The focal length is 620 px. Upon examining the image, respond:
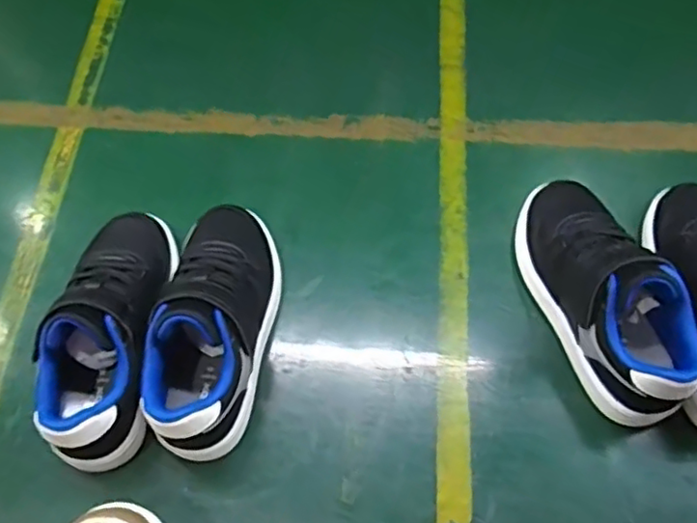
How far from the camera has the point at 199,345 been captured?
46.6 cm

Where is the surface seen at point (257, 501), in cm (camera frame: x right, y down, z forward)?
(-6.4, 16.8, 43.7)

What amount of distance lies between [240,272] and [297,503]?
0.546 ft

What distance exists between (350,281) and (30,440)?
268 mm

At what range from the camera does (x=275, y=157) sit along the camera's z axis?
1.828ft

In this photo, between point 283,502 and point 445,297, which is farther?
point 445,297

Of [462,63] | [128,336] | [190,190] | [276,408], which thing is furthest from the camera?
[462,63]

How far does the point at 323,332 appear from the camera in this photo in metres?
0.49

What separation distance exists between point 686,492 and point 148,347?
38.1 cm

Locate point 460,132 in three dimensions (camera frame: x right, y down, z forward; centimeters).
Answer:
(10.0, -11.6, 56.2)

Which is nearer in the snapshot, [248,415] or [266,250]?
[248,415]

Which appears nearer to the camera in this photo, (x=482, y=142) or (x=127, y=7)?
(x=482, y=142)

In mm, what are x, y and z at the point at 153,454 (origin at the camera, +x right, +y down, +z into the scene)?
(-142, 141, 455)

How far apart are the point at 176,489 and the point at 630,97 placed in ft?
1.71

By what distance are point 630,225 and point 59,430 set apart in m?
0.46

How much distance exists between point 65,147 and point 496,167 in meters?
0.39

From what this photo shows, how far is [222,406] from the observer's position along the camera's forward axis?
41.0 cm

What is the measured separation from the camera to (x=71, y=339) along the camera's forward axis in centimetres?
43.3

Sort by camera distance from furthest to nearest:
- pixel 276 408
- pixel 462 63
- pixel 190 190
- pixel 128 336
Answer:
pixel 462 63 > pixel 190 190 > pixel 276 408 > pixel 128 336

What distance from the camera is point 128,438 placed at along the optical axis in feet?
1.43

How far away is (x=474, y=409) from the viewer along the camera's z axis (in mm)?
459

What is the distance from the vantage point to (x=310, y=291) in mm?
508

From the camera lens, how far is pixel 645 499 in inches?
16.87
